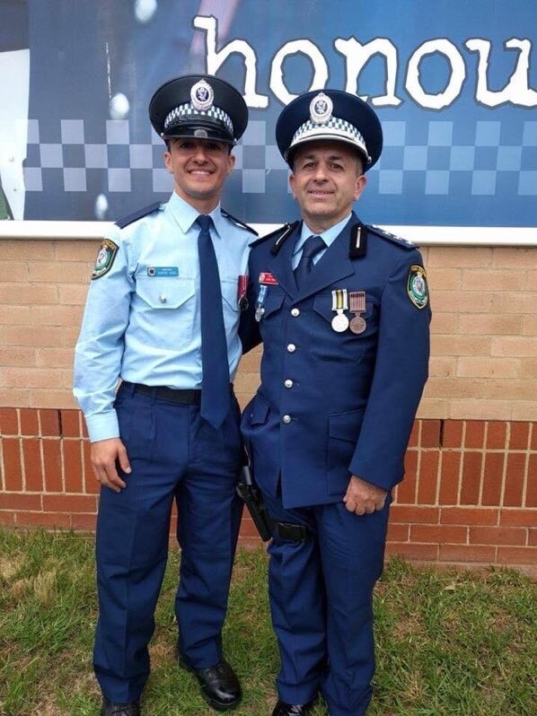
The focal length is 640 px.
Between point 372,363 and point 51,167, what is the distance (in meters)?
1.83

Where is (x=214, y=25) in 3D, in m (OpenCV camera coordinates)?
(-0.23, -1.42, 2.75)

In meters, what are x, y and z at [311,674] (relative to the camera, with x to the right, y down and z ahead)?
(0.14, 1.07, 2.17)

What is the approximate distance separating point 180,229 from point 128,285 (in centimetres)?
25

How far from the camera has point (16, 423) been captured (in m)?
3.15

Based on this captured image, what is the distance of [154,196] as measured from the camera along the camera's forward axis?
9.50 ft

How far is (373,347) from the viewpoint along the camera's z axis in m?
1.91

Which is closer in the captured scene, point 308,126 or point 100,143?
point 308,126

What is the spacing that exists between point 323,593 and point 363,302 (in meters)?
1.00

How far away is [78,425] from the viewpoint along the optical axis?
3.12 metres

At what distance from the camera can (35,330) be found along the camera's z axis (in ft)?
9.98

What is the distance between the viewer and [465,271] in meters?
2.86

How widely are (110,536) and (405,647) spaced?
1277 mm

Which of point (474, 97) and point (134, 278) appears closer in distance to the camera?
point (134, 278)

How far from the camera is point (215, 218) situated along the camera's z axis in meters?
2.11

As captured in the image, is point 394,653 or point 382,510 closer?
point 382,510

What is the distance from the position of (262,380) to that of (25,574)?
162cm

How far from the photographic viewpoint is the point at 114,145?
2.86 meters

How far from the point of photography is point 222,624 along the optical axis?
2.32 metres

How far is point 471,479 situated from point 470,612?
0.59 meters

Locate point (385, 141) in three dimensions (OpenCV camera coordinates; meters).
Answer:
(0.51, -0.95, 2.80)
